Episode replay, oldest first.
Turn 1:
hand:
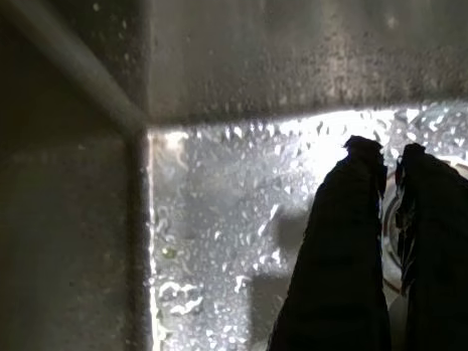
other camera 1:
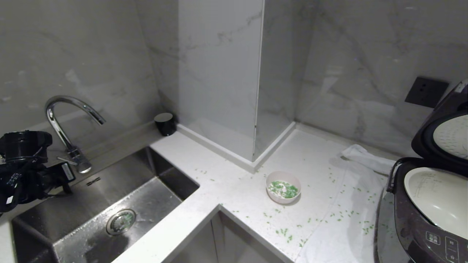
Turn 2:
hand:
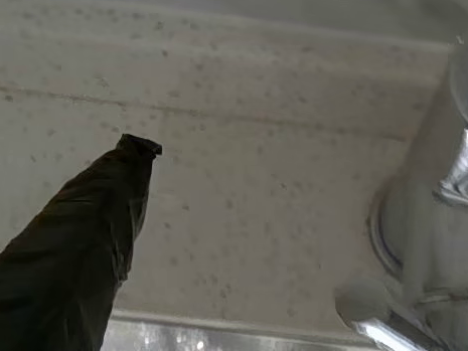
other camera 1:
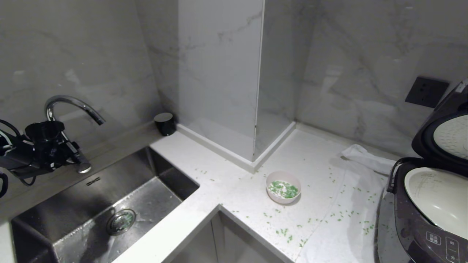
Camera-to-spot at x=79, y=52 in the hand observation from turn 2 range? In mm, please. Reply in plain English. Maybe 259 millimeters.
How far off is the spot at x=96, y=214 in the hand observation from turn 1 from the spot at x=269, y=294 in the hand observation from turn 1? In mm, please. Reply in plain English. 140 millimeters or so.
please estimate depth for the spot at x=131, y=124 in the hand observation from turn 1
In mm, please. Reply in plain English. Around 524 millimeters.
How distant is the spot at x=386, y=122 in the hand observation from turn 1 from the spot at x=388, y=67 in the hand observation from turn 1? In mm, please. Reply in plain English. About 64 millimeters apart.
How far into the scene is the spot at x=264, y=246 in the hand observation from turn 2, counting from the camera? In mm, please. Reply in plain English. The spot at x=264, y=246 in the hand observation from turn 2 sits about 246 millimeters away.
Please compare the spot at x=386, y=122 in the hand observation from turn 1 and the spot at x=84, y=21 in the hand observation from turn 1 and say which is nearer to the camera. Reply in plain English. That would be the spot at x=84, y=21 in the hand observation from turn 1.
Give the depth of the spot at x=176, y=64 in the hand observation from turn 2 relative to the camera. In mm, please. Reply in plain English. The camera is 255 millimeters from the spot at x=176, y=64 in the hand observation from turn 2.
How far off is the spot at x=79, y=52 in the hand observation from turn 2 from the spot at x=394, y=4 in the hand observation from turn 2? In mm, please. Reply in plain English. Approximately 118 millimeters.
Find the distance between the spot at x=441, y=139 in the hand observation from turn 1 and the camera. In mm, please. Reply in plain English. It's about 513 millimeters away.
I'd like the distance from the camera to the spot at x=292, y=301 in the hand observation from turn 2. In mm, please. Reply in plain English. Around 238 millimeters.
